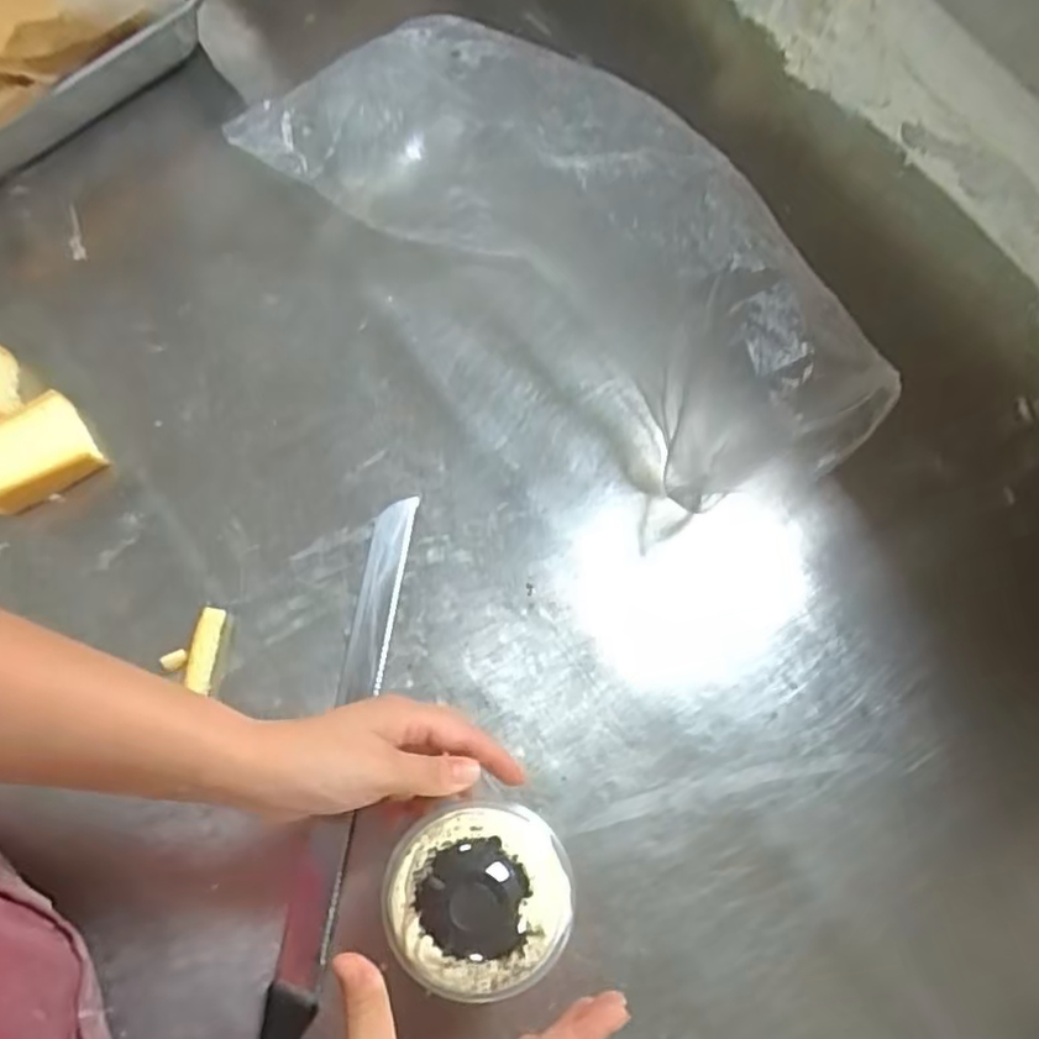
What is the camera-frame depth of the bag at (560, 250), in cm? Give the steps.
Opposite edges: (398, 25), (797, 492)
Actual span across the line of sight ~ 38.2 cm
Apparent span = sqrt((797 - 398)**2 + (492 - 25)**2) = 614 px
Focal length ~ 800 px
Depth = focal length * actual span / apparent span = 800 * 38.2 / 614 = 49.8 cm
